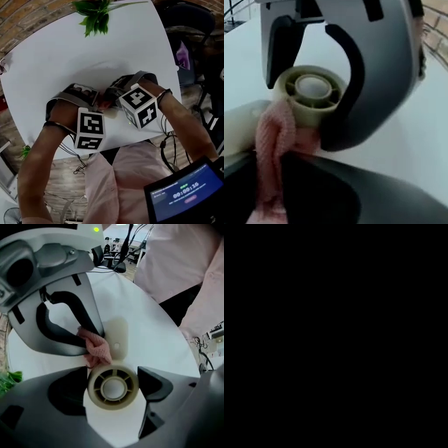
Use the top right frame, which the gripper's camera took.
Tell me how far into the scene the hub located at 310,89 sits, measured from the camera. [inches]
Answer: roughly 4.9 inches
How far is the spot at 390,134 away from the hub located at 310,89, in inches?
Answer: roughly 4.4 inches
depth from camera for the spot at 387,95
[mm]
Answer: roughly 83 millimeters
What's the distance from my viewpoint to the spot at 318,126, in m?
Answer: roughly 0.113 meters
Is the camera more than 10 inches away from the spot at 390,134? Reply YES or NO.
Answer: NO
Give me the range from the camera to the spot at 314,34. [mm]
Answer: roughly 319 millimeters
